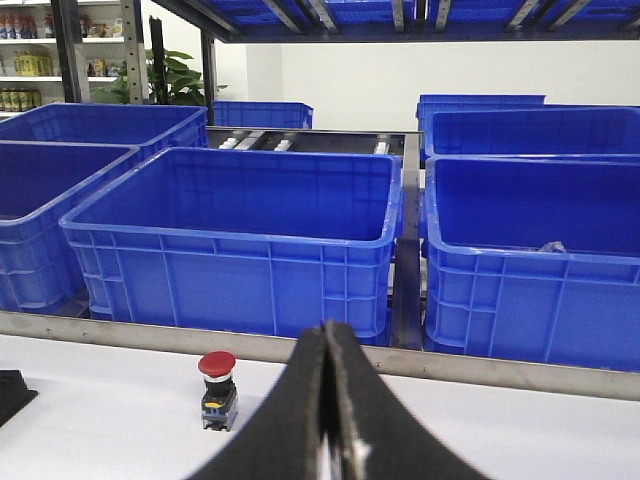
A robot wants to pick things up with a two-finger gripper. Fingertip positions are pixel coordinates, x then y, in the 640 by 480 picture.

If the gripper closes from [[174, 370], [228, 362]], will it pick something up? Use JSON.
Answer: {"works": false, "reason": "misses"}

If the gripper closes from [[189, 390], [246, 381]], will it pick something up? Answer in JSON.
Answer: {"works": true}

